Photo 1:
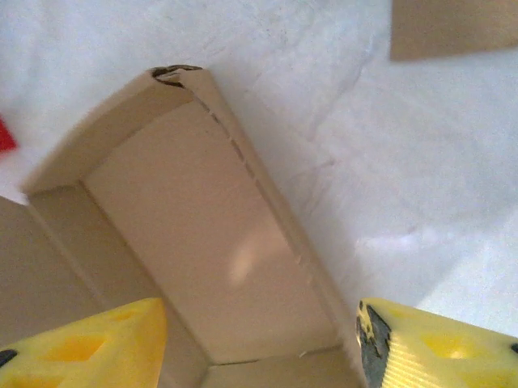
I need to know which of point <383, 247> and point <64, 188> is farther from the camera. Between point <383, 247> and point <64, 188>, the object deeper in the scene is point <64, 188>.
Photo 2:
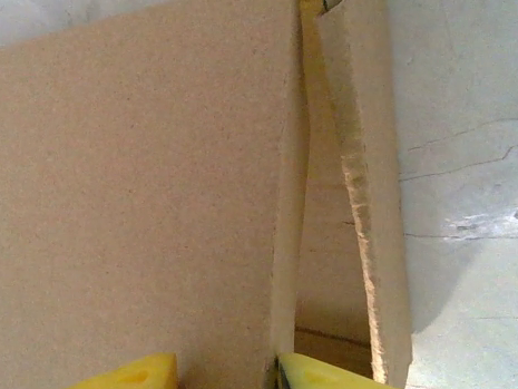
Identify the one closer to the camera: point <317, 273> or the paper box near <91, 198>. Between point <317, 273> and the paper box near <91, 198>, the lens is nearest to the paper box near <91, 198>.
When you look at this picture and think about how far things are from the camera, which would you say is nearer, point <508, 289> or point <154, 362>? Weighing point <508, 289> against point <154, 362> for camera distance, the nearer is point <154, 362>.
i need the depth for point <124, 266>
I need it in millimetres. The camera sees point <124, 266> at a depth of 101 millimetres.
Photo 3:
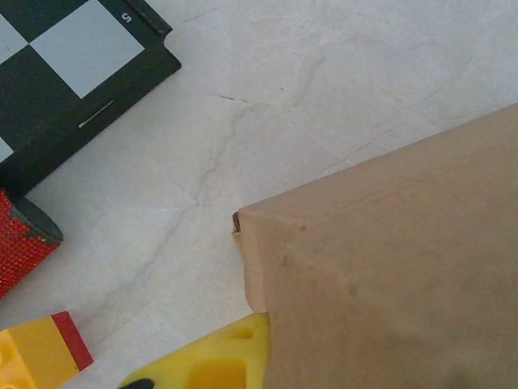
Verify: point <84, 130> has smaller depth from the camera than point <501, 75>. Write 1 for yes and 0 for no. 1
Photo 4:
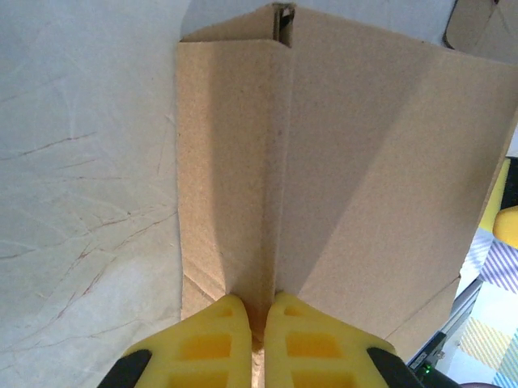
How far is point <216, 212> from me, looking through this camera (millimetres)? The scene depth at point <216, 212> is 89 millimetres.
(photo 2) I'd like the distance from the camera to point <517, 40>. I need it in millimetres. The distance between the lens and point <517, 40> is 109 millimetres.
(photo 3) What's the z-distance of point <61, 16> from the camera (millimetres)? Point <61, 16> sits 199 millimetres from the camera.
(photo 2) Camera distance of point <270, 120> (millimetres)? Seen from the camera, point <270, 120> lies at a depth of 84 millimetres.
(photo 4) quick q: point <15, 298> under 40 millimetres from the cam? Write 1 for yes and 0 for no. 0
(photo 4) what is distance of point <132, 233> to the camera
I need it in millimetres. The estimated depth of point <132, 233> from the camera is 97 millimetres.
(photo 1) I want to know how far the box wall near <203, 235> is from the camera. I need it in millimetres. The box wall near <203, 235> appears at a camera distance of 216 millimetres.
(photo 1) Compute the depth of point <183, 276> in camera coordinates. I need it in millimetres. Along the camera's viewing axis, point <183, 276> is 241 millimetres out.
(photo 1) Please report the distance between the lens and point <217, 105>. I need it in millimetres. By my estimate, point <217, 105> is 166 millimetres from the camera.
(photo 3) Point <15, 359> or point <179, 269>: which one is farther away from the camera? Depth comparison of point <15, 359> and point <179, 269>: the farther is point <179, 269>.
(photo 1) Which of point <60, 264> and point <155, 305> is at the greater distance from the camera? Measured from the camera, the farther of point <60, 264> and point <155, 305> is point <60, 264>.
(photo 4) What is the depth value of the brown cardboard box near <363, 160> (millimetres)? The depth of the brown cardboard box near <363, 160> is 101 millimetres.
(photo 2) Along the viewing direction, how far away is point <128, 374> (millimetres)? The distance from the camera to point <128, 374> is 77 millimetres.
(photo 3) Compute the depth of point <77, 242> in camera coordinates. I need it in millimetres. The scene depth at point <77, 242> is 221 millimetres.
